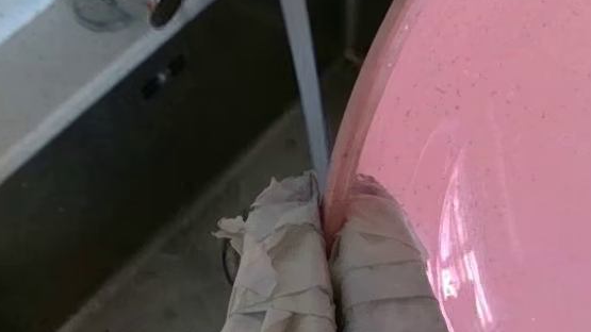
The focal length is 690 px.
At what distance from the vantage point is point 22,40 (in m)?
0.58

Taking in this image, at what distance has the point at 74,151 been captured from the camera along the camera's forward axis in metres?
0.56

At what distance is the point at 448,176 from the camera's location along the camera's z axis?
15.4 centimetres

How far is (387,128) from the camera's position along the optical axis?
140mm

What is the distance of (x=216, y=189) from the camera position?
0.73m

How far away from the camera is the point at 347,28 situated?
79.1 cm

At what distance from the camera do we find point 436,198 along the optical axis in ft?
0.50

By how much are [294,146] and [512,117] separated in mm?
600

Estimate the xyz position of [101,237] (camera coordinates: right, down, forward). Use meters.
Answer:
(-0.182, 0.067, 0.638)

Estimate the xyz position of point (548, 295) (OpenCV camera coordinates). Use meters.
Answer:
(0.063, 0.032, 0.175)

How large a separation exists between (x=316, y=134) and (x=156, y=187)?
0.19 m

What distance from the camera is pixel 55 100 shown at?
549mm

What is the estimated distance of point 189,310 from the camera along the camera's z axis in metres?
0.66

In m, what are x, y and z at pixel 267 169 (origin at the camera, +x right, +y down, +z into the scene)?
(-0.031, 0.005, 0.747)
